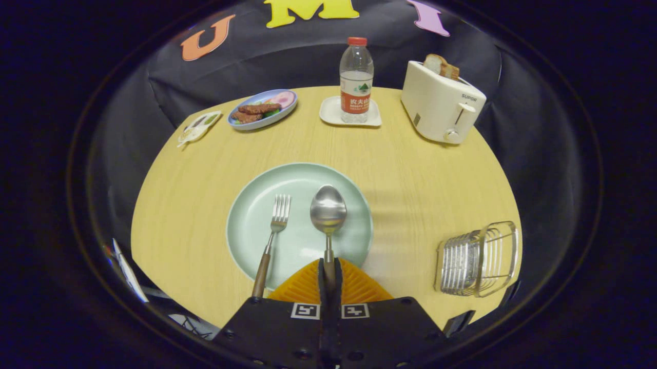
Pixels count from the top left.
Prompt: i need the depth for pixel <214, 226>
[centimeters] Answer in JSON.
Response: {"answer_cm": 22.1}

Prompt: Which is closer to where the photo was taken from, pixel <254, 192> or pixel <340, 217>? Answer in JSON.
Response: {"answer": "pixel <340, 217>"}

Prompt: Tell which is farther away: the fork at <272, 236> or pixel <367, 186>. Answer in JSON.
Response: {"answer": "pixel <367, 186>"}

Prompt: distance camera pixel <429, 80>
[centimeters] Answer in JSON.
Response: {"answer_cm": 19.3}

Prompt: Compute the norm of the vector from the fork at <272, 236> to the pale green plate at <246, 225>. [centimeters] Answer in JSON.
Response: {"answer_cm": 5.4}

